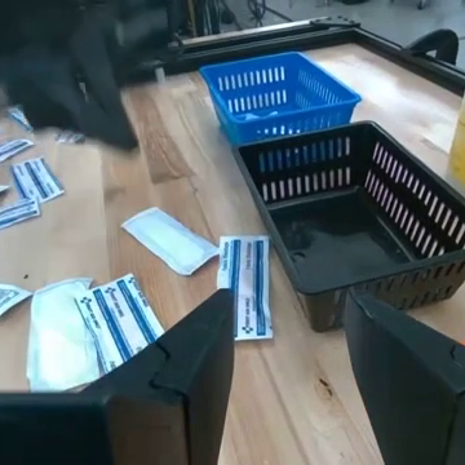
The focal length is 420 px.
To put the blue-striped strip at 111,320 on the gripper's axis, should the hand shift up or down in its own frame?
down
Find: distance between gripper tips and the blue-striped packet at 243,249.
around 18.5 centimetres
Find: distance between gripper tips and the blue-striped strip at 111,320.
around 17.5 centimetres
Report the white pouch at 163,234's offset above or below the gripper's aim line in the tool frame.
down: 5.5 centimetres
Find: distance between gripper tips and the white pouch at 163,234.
around 22.1 centimetres
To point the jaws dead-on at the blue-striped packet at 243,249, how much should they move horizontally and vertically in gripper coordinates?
left: 1.7 centimetres; down: 5.7 centimetres
